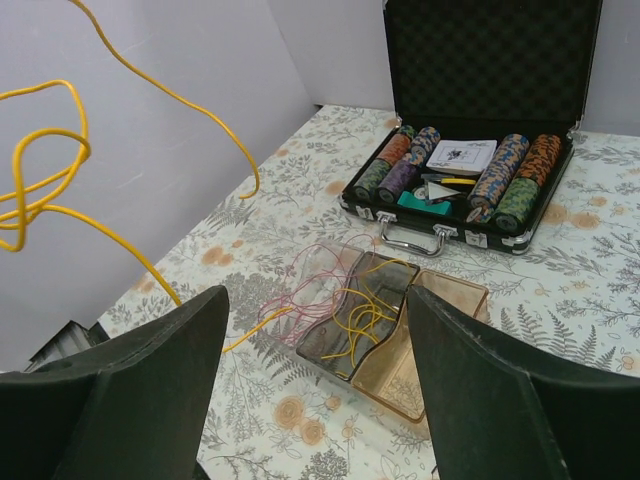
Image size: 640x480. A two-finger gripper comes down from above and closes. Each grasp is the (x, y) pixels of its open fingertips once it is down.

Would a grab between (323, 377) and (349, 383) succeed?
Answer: No

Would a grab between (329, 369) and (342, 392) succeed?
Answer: No

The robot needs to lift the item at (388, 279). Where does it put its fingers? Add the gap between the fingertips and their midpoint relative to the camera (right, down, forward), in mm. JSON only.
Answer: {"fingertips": [[332, 303], [356, 331]], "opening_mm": 59, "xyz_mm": [30, 94, 508]}

